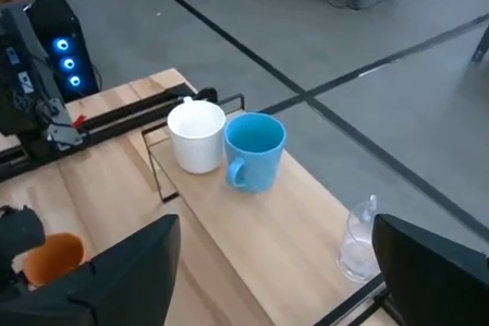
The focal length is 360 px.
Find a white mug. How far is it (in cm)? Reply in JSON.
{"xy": [195, 117], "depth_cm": 55.0}
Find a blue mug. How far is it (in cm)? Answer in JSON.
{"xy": [256, 132], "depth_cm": 55.0}
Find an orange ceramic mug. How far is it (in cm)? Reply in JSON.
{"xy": [57, 257], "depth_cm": 57.5}
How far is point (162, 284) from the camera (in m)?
0.087
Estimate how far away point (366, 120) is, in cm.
224.9
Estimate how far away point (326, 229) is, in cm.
51.7
